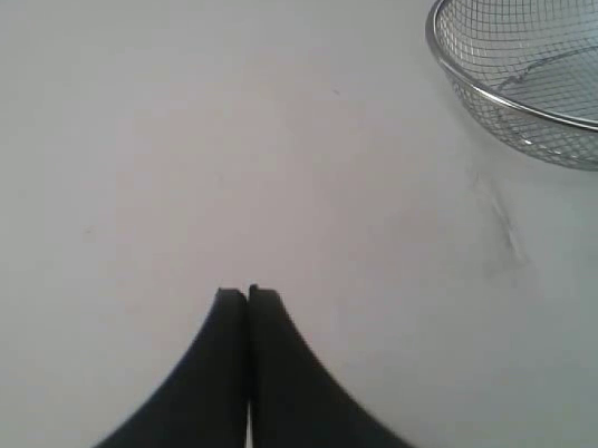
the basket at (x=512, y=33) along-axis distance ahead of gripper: 13.3 inches
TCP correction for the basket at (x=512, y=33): right: 8.2 inches, then up: 1.2 inches
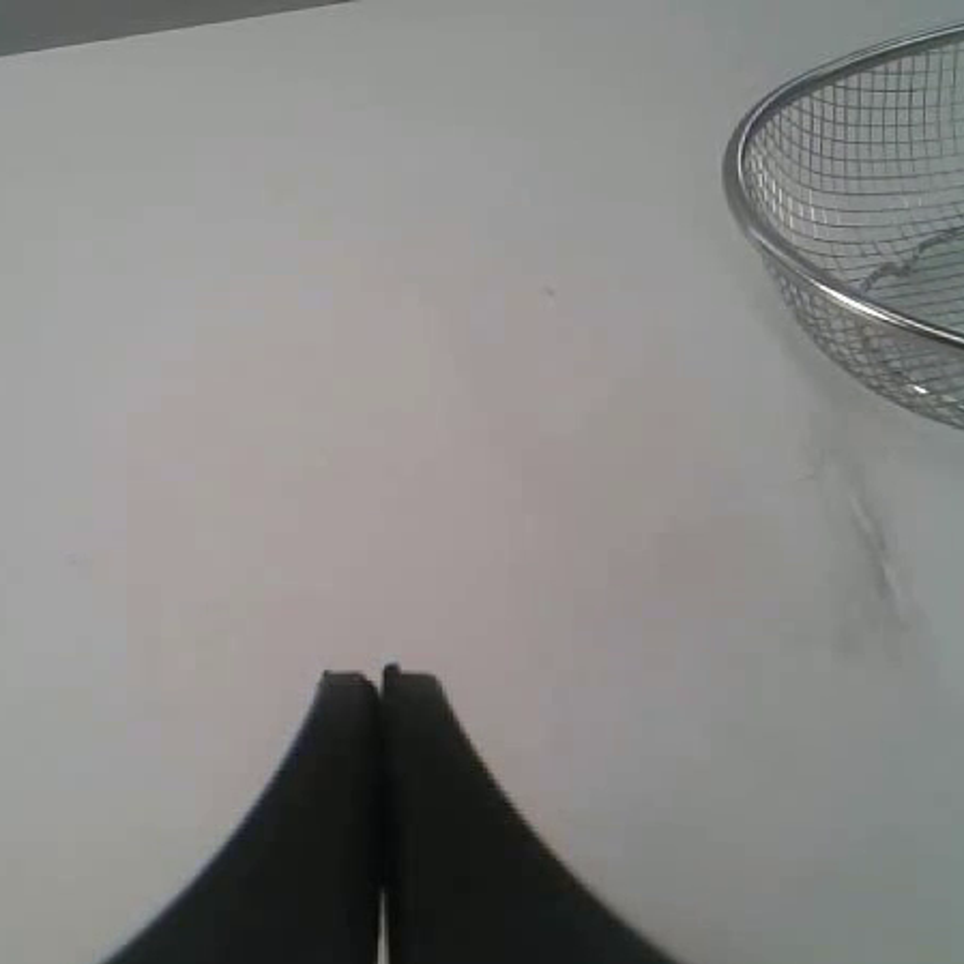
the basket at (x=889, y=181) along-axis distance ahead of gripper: 13.3 inches
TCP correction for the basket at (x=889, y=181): right: 8.2 inches, then up: 1.2 inches
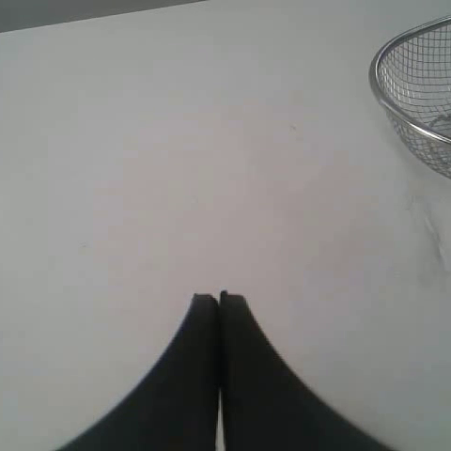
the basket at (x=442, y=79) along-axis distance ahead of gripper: 13.3 inches
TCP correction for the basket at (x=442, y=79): right: 8.2 inches, then up: 1.2 inches
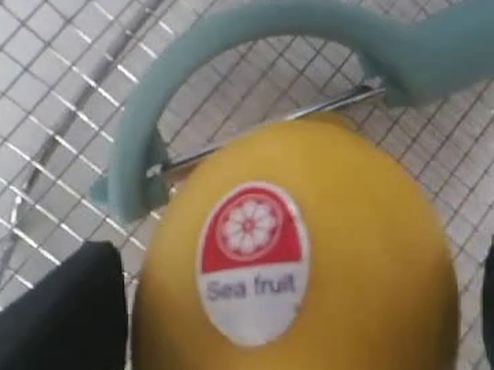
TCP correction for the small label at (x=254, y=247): left: 0.3 inches, then up: 0.6 inches
